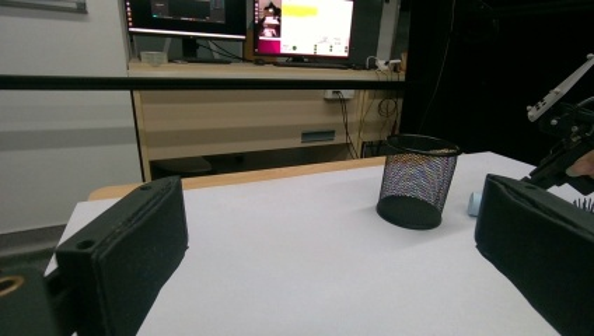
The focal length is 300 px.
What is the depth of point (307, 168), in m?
0.592
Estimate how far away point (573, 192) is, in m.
0.504
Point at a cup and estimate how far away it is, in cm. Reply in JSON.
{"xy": [422, 157], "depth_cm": 33.3}
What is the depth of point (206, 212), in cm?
37.5
